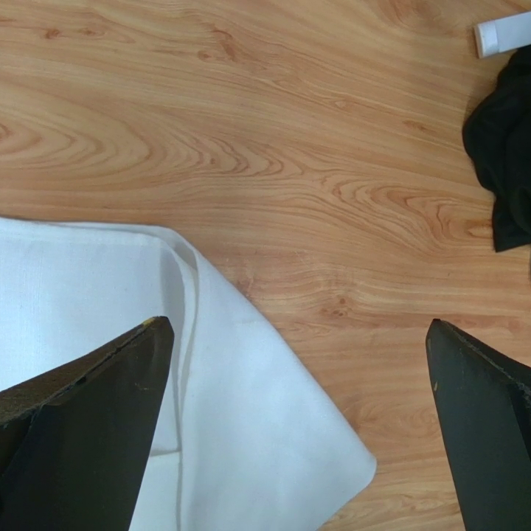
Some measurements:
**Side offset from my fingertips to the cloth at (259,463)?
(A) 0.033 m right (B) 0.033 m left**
B

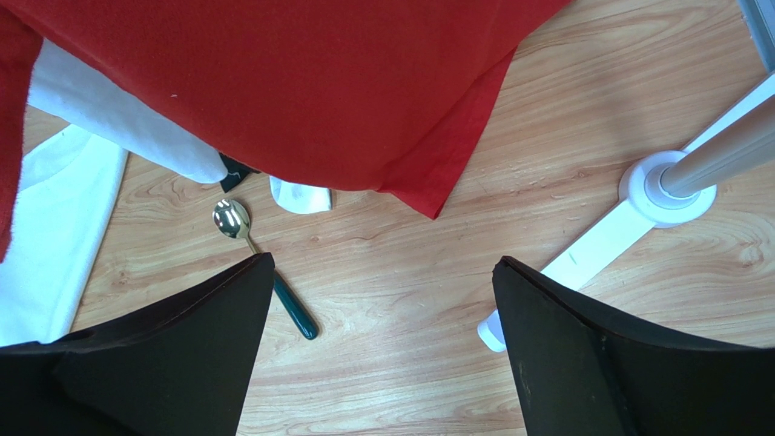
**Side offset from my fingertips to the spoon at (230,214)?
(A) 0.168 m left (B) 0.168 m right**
A

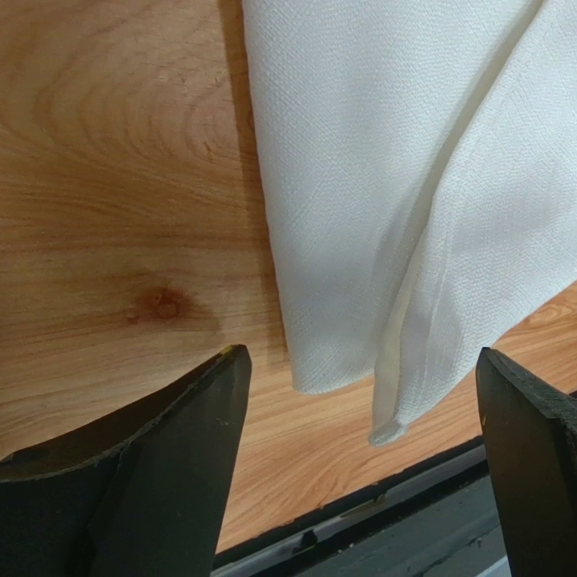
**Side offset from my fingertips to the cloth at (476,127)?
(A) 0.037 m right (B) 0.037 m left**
A

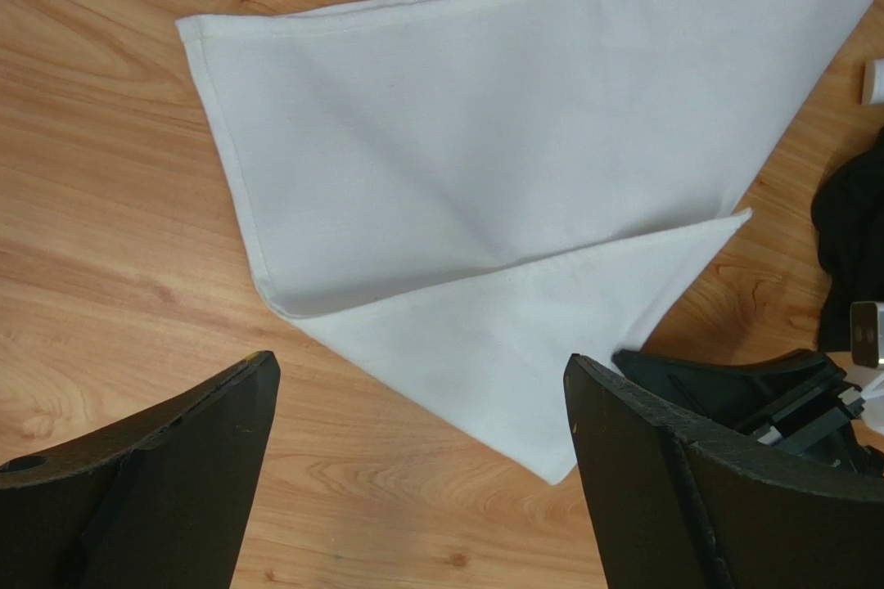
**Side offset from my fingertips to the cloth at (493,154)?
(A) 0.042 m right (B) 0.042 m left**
A

